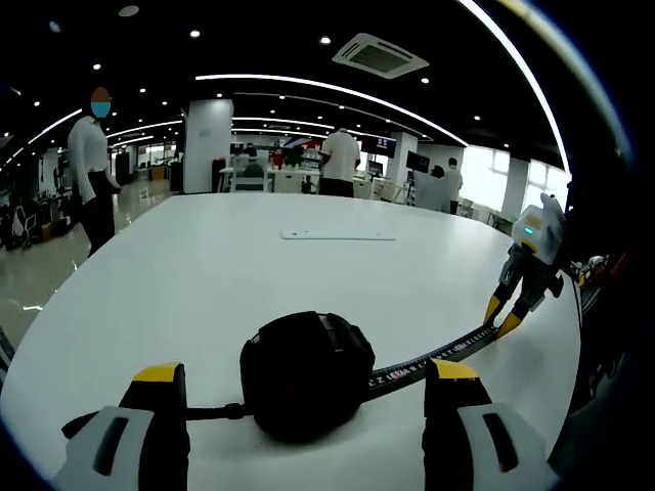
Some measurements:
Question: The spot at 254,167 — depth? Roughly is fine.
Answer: Roughly 261 centimeters from the viewpoint.

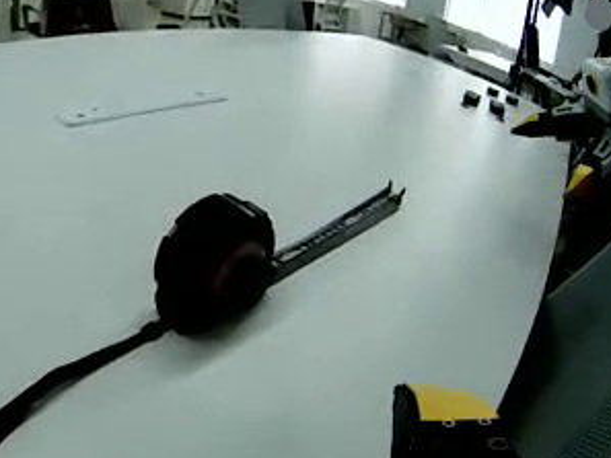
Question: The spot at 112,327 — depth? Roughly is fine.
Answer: Roughly 27 centimeters from the viewpoint.

